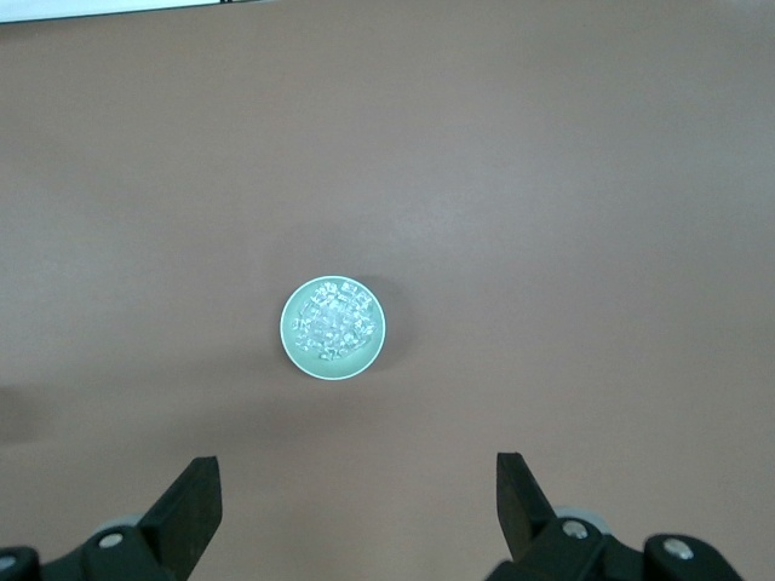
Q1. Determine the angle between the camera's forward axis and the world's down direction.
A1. Around 3 degrees

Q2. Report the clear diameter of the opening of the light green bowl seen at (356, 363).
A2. Around 12 centimetres

